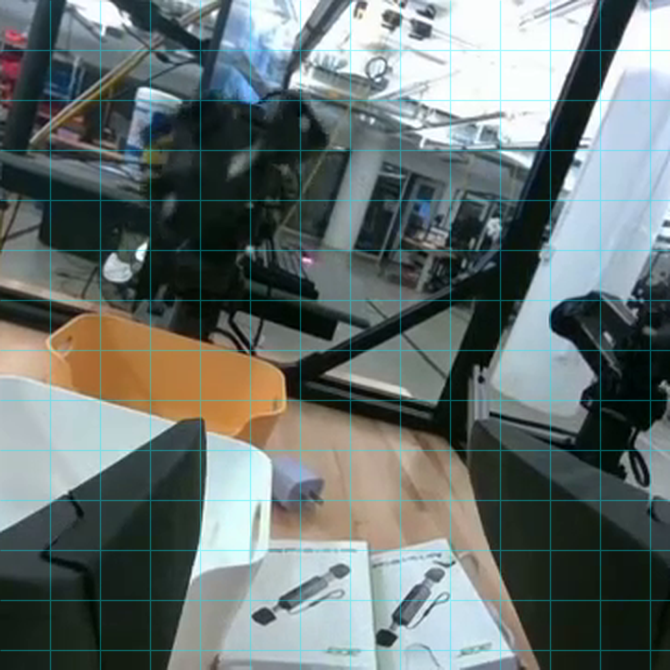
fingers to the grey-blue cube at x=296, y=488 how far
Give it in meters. Around 0.431 m.
